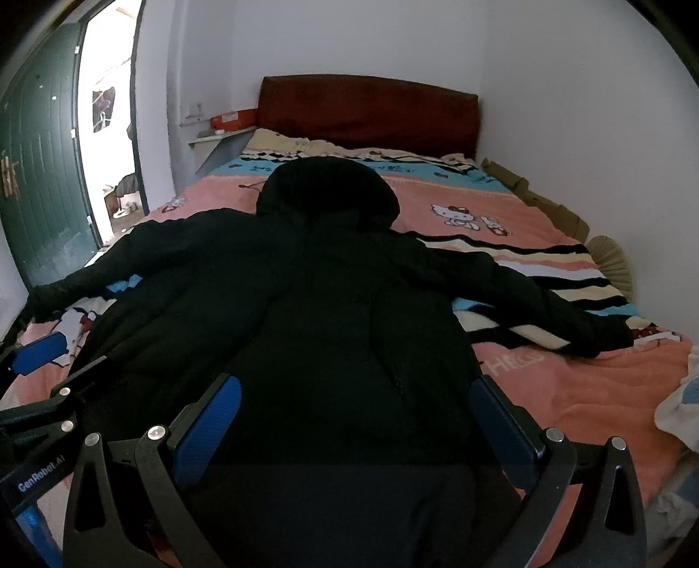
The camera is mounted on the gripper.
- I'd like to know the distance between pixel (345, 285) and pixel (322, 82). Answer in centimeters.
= 163.8
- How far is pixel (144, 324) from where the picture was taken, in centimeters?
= 26.4
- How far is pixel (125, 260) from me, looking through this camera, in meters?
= 0.368
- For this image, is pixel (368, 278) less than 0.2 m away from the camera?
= no
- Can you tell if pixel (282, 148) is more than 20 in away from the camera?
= yes
